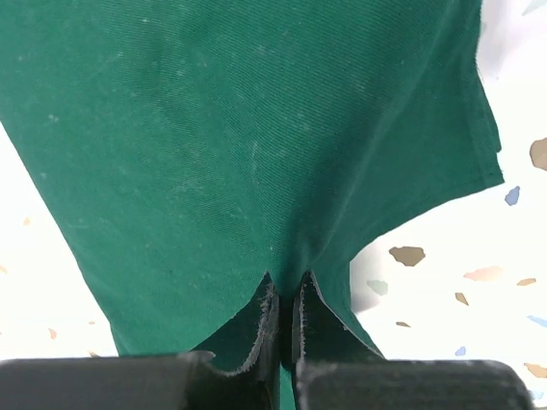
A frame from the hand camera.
Distance the end effector must still advance to draw level with the green cloth at x=215, y=132? About 0.055 meters along the axis.
The green cloth at x=215, y=132: left or right of the hand? Going by the photo, left.
